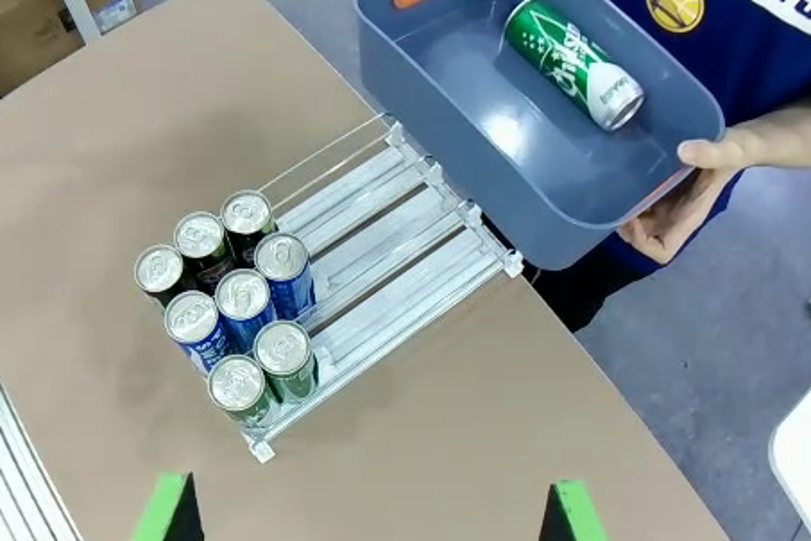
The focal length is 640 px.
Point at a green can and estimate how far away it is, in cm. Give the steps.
Pixel: (283, 352)
Edges: (266, 373), (311, 347)
Span in pixels = √((311 - 266)² + (373 - 347)²) = 52 px
Physical span ≈ 4.7 cm
Distance from the camera = focal length × physical span / span in pixels = 640 × 4.7 / 52 = 57.8 cm
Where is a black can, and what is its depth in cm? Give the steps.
Pixel: (201, 235)
Edges: (186, 261), (226, 241)
Span in pixels = √((226 - 186)² + (261 - 241)²) = 45 px
Physical span ≈ 4.5 cm
Distance from the camera = focal length × physical span / span in pixels = 640 × 4.5 / 45 = 64.0 cm
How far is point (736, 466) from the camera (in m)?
1.565
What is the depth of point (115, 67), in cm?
87.4
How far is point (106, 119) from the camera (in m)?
0.841
